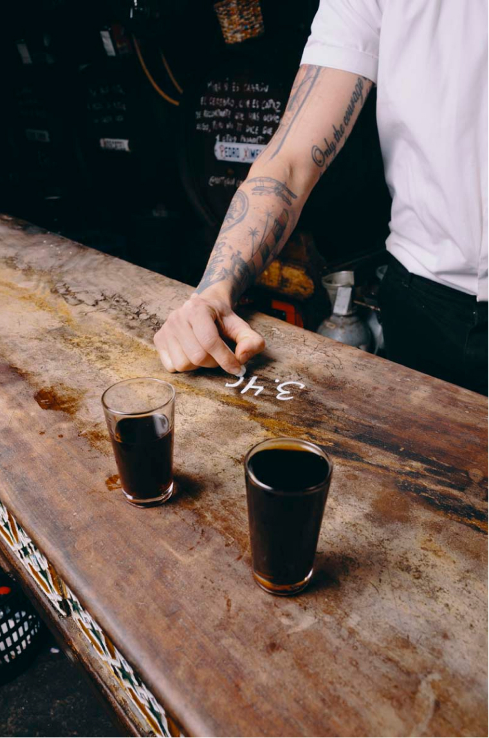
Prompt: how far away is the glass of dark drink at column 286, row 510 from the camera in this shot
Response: Roughly 50.1 centimeters

